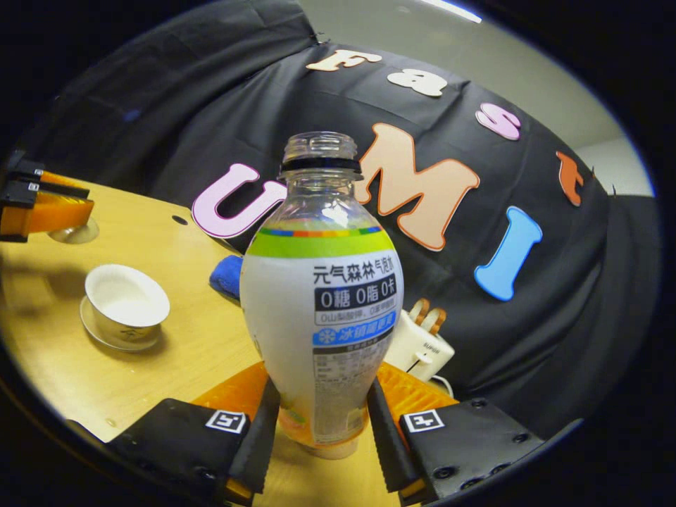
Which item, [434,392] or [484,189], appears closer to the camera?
[434,392]

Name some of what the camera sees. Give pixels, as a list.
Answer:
- water bottle (322, 281)

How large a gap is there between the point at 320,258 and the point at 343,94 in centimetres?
79.7

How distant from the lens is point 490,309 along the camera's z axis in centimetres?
40.8

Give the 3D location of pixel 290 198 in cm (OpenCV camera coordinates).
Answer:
(-1.8, -2.4, 8.4)

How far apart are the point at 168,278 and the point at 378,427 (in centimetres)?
35.8

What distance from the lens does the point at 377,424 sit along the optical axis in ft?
0.21

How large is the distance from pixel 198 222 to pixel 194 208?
54 mm

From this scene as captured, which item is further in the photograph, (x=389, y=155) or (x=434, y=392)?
(x=389, y=155)

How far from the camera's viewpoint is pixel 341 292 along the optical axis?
0.07m

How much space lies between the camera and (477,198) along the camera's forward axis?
1.474 feet

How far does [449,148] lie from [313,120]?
40.6 centimetres

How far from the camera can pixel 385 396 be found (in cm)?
8.4

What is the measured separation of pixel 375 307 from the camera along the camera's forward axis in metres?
0.07

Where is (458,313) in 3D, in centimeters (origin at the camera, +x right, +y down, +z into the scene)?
(26.2, 14.4, 42.5)

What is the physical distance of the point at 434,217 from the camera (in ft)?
1.52

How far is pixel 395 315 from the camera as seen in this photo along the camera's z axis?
0.08 m

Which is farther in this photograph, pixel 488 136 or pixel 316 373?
pixel 488 136
